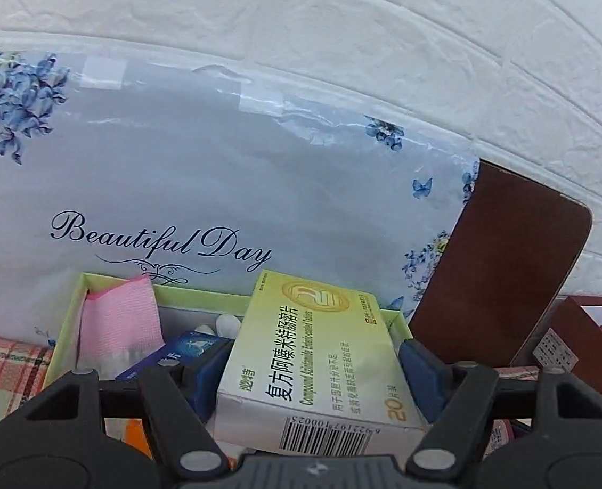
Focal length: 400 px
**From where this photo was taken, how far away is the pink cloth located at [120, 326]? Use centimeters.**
26.5 cm

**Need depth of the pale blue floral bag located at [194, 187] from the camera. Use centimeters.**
26.1 cm

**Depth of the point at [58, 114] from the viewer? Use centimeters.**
21.3 cm

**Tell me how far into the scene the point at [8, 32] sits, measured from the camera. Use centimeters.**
19.1 cm

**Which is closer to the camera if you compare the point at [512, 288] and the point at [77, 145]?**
the point at [77, 145]

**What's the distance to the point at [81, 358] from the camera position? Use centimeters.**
25.4 cm

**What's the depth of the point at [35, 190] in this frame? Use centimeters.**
23.4 cm

